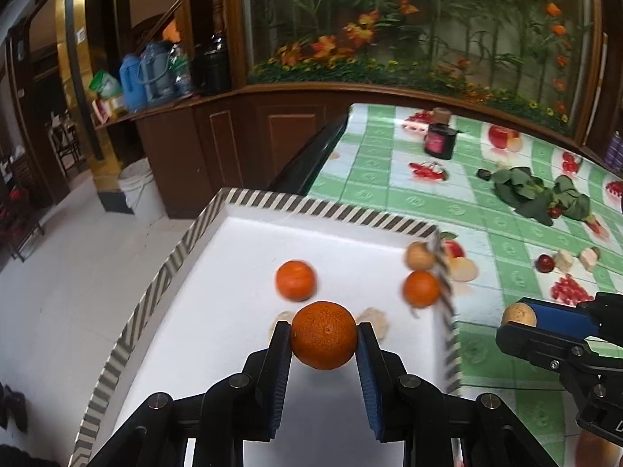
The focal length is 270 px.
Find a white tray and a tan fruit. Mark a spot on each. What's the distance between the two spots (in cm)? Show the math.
White tray: at (238, 261), depth ≈ 24.3 cm
Tan fruit: at (418, 256), depth ≈ 23.6 cm
Gap in the image plane ≈ 16.5 cm
Depth gap = 24.3 − 23.6 = 0.7 cm
Straight-line distance = √(gap in the image plane² + depth gap²) = √(16.5² + 0.7²) = 16.5 cm
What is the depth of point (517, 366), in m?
0.178
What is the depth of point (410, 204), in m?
0.332
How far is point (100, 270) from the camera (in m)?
1.228
